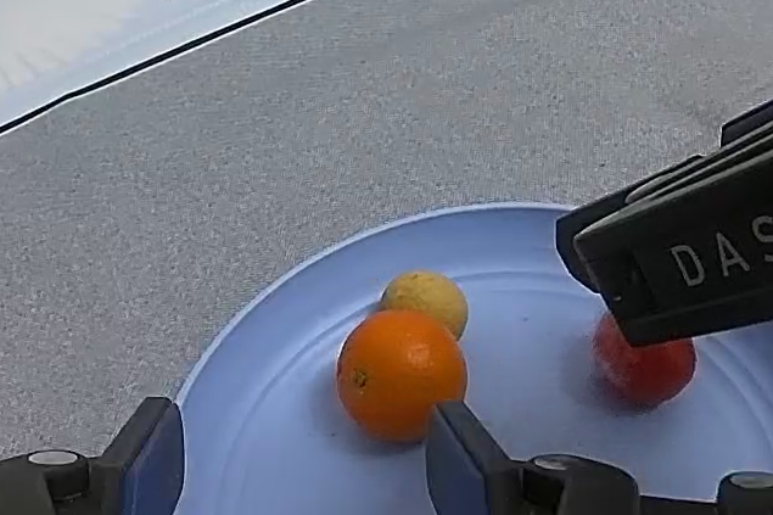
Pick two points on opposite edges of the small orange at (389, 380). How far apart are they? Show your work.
True span ≈ 3.8 cm
Opposite edges: (350, 417), (446, 327)
Span in the image = sqrt((446 - 350)^2 + (417 - 327)^2) = 132 px
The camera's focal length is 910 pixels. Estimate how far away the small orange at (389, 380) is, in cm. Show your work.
Depth = focal length * true span / span in the image = 910 * 3.8 / 132 = 26.2 cm
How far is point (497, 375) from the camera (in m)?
0.278
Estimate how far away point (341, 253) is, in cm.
29.9
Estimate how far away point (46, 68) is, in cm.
45.6
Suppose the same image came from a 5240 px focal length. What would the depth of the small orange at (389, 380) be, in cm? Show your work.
Depth = focal length * true span / span in the image = 5240 * 3.8 / 132 = 150.8 cm
